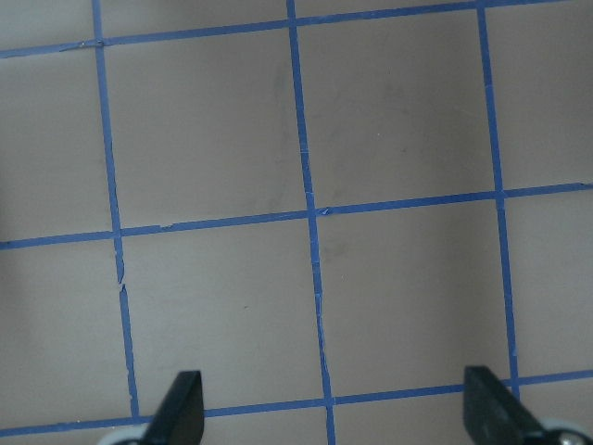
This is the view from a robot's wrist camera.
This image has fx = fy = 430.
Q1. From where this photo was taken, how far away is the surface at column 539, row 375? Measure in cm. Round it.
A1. The surface at column 539, row 375 sits about 54cm away.

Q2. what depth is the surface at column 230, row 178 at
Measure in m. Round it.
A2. The depth is 0.53m.

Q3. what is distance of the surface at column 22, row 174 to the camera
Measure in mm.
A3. Somewhere near 534mm.

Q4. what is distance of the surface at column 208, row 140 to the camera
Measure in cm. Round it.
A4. It's 53cm away.

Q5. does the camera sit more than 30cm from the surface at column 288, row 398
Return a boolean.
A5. True

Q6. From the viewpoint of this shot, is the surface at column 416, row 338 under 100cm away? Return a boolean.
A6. True

